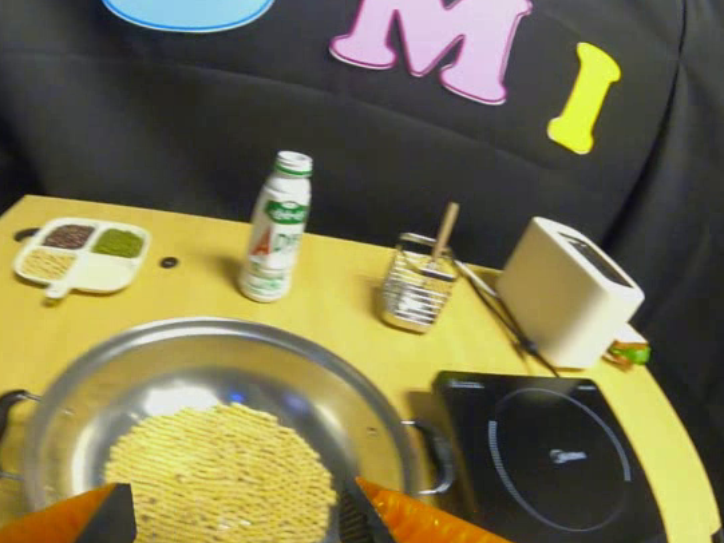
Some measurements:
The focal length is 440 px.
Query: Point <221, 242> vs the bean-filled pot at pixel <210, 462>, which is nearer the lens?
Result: bean-filled pot at pixel <210, 462>
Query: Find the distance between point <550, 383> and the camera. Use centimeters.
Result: 45.3
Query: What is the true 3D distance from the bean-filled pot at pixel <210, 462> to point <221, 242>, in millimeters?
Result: 404
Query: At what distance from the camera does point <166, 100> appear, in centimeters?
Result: 61.1
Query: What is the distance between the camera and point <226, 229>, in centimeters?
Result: 66.2
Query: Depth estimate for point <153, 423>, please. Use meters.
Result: 0.313
